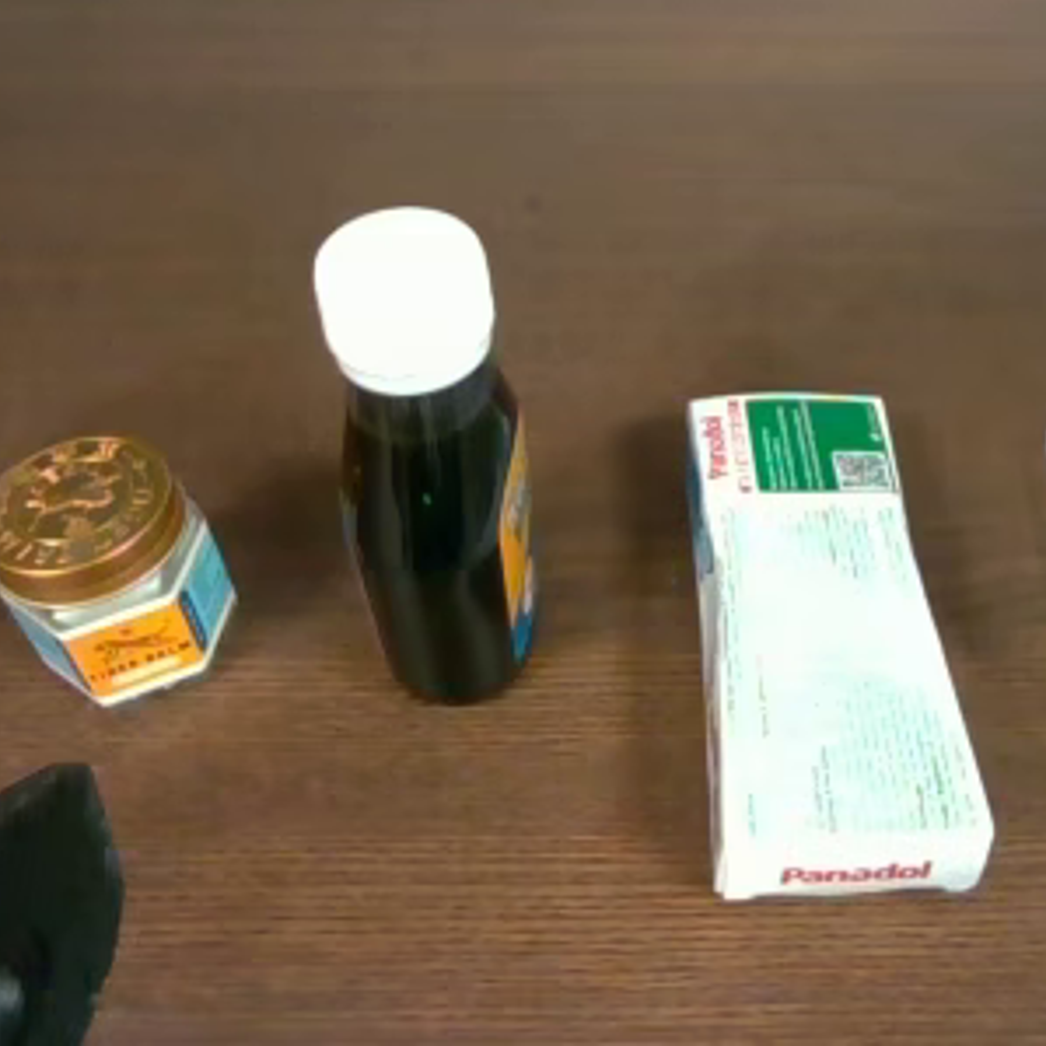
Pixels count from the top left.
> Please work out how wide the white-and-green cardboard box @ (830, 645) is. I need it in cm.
5.1 cm
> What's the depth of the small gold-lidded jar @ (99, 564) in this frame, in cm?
22.8 cm
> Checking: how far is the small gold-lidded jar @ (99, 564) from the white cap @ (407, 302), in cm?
9.2 cm
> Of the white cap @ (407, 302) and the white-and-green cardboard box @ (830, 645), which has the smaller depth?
The white cap
